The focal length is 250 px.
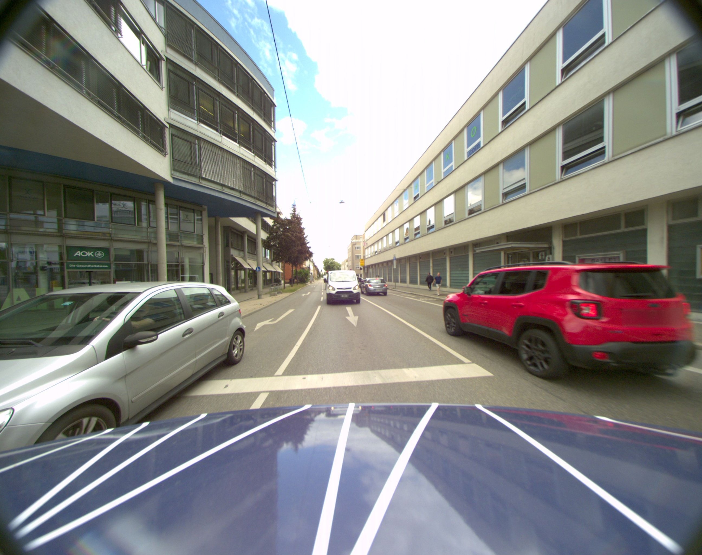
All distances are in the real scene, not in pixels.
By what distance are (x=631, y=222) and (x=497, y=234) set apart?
551 cm

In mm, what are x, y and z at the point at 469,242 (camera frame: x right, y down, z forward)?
(7879, -2566, 16638)

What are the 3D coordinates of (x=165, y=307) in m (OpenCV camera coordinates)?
(-2.46, 0.36, 3.25)

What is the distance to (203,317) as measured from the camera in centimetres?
432

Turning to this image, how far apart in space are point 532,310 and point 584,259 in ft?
31.8

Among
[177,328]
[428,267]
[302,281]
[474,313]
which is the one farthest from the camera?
[302,281]

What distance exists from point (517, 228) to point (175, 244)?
789 inches

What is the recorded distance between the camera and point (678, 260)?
7580 millimetres

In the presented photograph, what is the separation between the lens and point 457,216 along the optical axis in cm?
1837

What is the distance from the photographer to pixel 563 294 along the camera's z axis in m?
3.32

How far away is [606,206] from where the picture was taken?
335 inches

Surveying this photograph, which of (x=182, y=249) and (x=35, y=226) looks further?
(x=182, y=249)

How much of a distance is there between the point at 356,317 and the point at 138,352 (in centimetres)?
798

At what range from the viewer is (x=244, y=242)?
28285 millimetres

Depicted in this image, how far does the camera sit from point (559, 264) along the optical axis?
1129cm

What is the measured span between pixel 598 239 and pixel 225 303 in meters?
13.2

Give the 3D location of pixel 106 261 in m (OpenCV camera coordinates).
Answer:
(-13.44, -1.04, 13.46)

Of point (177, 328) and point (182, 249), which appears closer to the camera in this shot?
point (177, 328)

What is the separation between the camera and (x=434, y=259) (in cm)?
2403

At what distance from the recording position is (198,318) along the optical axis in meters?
4.29

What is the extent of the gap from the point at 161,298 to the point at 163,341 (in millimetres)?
587

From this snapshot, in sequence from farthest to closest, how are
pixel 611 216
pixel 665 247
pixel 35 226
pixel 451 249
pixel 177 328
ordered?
pixel 451 249, pixel 35 226, pixel 611 216, pixel 665 247, pixel 177 328

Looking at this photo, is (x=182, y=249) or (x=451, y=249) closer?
(x=182, y=249)
